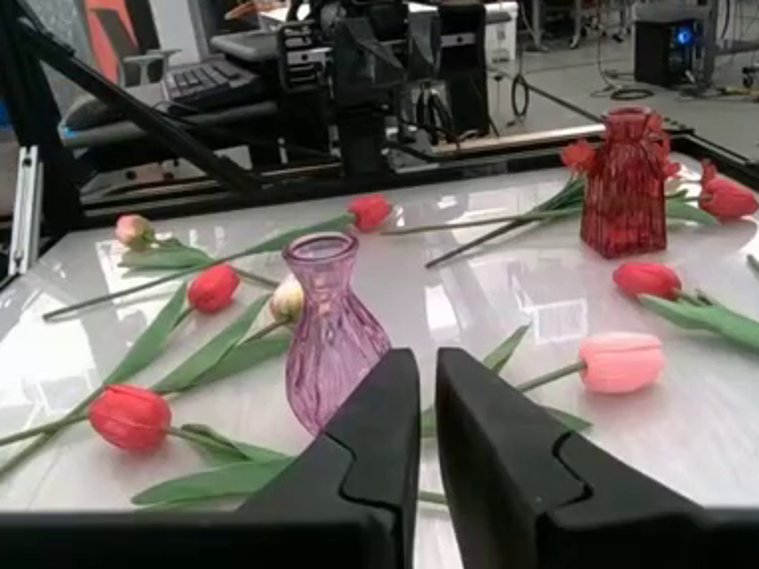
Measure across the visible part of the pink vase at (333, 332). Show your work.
Physical span ≈ 4.5 cm
Opposite edges: (295, 333), (382, 332)
Span in the image = √((382 − 295)² + (333 − 332)²) = 87 px
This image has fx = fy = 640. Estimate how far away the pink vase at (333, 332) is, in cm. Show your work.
Distance = focal length × physical span ÷ span in the image = 640 × 4.5 ÷ 87 = 33.1 cm
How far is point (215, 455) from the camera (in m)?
0.352
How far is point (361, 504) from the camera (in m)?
0.058
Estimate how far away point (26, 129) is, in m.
0.709
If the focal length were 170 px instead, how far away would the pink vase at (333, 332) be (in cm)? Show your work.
Distance = focal length × physical span ÷ span in the image = 170 × 4.5 ÷ 87 = 8.8 cm
